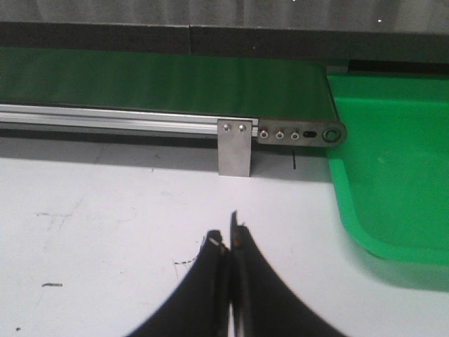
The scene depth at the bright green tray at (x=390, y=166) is 38cm.
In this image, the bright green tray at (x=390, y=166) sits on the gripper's right.
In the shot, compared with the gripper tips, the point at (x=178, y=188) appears higher.
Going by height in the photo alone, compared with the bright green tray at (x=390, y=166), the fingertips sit lower.
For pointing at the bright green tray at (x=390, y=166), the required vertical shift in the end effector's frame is down.
